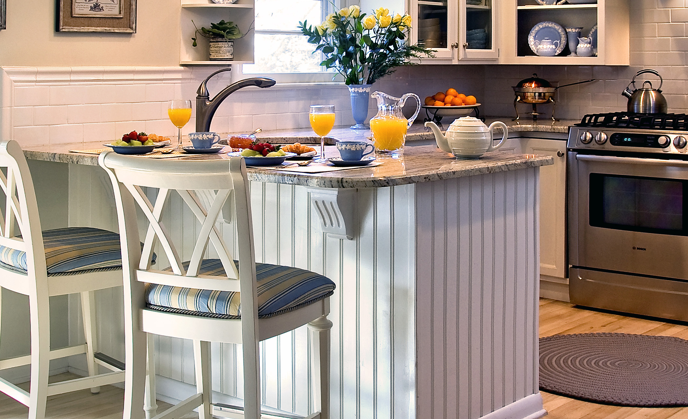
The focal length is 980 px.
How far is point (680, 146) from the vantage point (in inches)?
187

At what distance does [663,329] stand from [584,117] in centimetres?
135

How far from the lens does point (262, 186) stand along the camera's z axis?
129 inches

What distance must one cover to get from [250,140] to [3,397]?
1397 mm

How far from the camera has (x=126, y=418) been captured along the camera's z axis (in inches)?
106

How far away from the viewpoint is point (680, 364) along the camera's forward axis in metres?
4.16

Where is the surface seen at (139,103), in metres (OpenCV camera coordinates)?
(-0.88, -0.46, 4.15)

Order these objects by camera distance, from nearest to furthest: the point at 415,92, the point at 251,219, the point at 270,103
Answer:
the point at 251,219 < the point at 270,103 < the point at 415,92

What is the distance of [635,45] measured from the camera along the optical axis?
5.66m

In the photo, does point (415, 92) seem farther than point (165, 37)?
Yes

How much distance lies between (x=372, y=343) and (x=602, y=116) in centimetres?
268

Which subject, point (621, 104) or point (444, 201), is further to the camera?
point (621, 104)

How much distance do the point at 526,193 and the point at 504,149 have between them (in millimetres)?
1514

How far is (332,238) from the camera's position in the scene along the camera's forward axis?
3.08 meters

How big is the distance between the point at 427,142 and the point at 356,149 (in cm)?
204

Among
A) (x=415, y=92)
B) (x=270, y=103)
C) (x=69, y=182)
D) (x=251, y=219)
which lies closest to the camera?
(x=251, y=219)

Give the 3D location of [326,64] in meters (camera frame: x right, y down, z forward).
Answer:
(-0.08, -0.71, 4.77)

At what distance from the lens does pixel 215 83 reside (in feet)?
14.8

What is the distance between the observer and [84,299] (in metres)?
3.51

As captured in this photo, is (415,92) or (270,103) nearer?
(270,103)

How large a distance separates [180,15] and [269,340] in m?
1.67

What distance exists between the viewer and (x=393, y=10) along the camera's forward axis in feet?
17.3

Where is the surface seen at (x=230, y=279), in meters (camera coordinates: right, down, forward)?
(-0.29, 0.18, 2.47)
